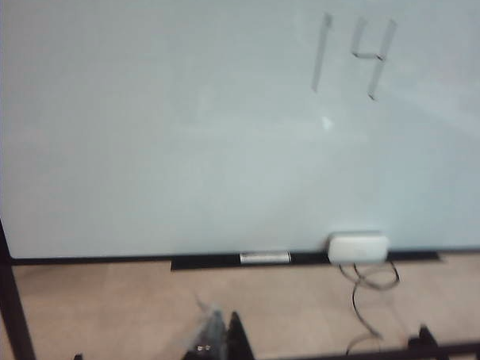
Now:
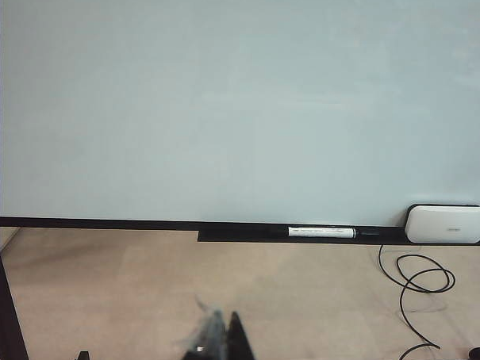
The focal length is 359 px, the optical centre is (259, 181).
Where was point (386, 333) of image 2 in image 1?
[340, 326]
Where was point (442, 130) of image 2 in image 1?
[347, 184]
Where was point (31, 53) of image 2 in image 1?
[45, 144]
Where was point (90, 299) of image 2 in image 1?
[80, 307]
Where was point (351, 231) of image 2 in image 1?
[287, 256]
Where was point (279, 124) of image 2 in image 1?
[229, 184]
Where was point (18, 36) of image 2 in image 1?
[35, 133]
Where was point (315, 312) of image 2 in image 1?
[280, 310]
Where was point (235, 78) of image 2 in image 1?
[195, 156]
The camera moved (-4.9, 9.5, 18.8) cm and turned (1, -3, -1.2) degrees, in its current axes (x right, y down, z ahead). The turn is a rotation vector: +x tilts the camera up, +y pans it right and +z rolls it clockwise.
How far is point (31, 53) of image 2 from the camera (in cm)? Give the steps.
Match in image 1: (45, 144)
Lens distortion: small
Corrected for the turn = (45, 144) rotated by (-1, 3, 1.2) degrees = (71, 147)
Disparity in y = 147 - 53 = 94 px
Pixels from centre = 147 - 181 = -34 px
Depth = (focal length · move down - pixels from centre · move ahead) / disparity = (359 · 9.5 - (-34) · 18.8) / 94 = (3410.5 - (-639.2)) / 94 = 4049.7 / 94 = 43.1 cm
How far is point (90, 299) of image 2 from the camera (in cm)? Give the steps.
Match in image 1: (80, 307)
Lens distortion: small
Corrected for the turn = (80, 307) rotated by (-1, 3, 1.2) degrees = (99, 307)
Disparity in x = 99 - 90 = 9 px, too small to triangulate
Estimated depth ≈ 131.8 cm
